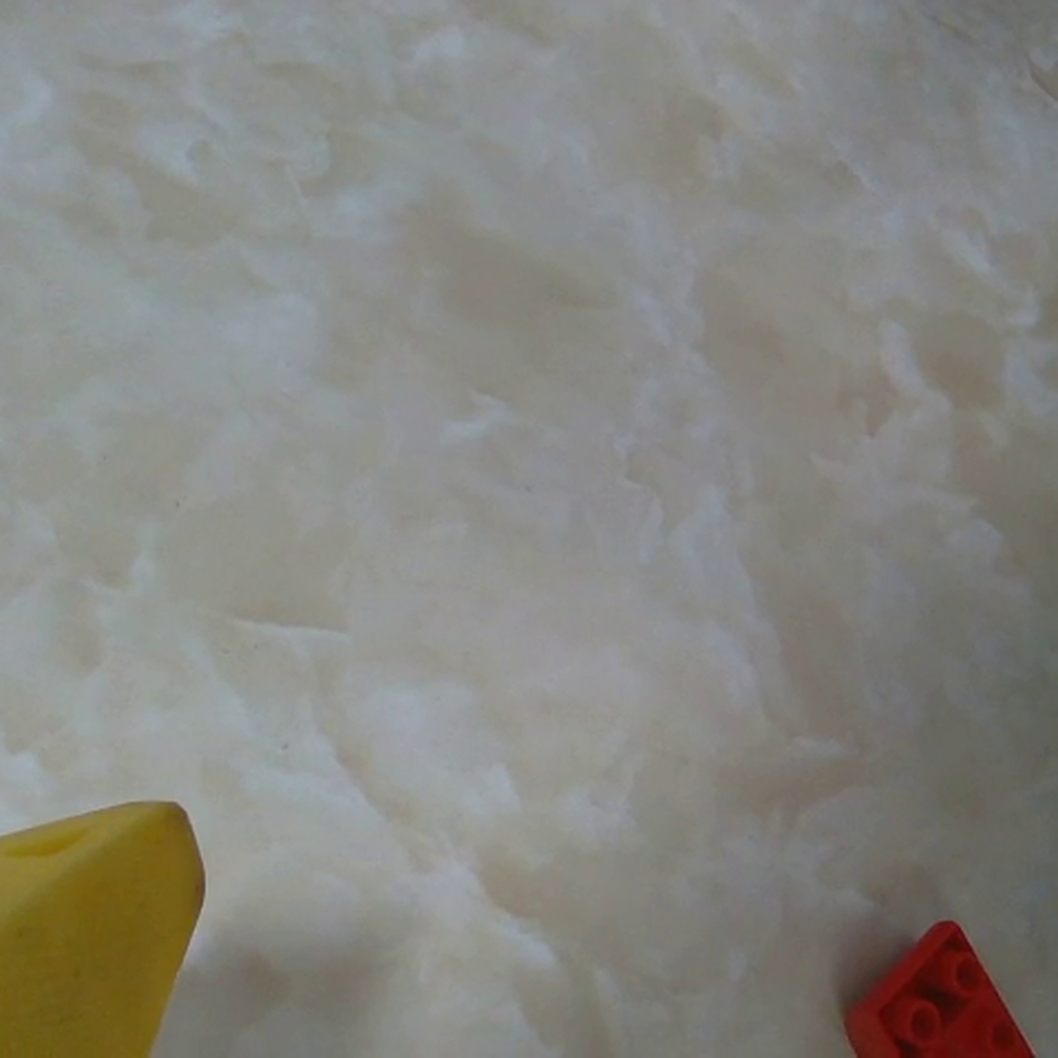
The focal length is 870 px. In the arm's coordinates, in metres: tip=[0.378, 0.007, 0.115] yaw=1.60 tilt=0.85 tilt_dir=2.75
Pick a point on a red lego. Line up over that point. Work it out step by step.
Red lego: at (935, 1008)
Going straight down, the gripper lands at: (423, 824)
Gap right in the picture: about 0.110 m
Gap up in the picture: about -0.038 m
Picture right, in the arm's axes = (cos(yaw), sin(yaw)) = (cos(1.60), sin(1.60)) = (-0.029, 1.000)
Picture up, in the arm's axes = (-sin(yaw), cos(yaw)) = (-1.000, -0.029)
Move = gap right * picture right + gap up * picture up = 0.110 * (-0.029, 1.000) + (-0.038) * (-1.000, -0.029) = (0.035, 0.111) m
Target = tip + move = (0.378, 0.007) + (0.035, 0.111) = (0.413, 0.118) m
Distance to move = sqrt(0.035^2 + 0.111^2) = 0.116 m
Lined up to begin with (within 0.02 m)? 0.116 >= 0.02, so no
